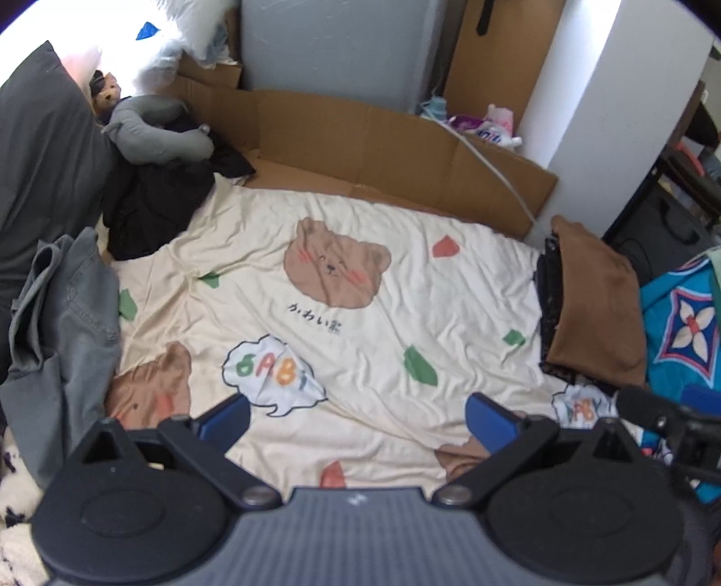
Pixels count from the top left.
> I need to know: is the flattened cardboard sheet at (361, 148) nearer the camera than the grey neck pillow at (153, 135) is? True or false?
false
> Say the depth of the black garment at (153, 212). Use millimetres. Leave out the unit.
557
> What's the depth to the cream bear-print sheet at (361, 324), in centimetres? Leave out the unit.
56.7
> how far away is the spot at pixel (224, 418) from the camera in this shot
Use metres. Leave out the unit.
0.111
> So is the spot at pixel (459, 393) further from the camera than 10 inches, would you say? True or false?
true
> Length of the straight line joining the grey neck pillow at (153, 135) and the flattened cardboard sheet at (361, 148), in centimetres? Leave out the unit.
47.4
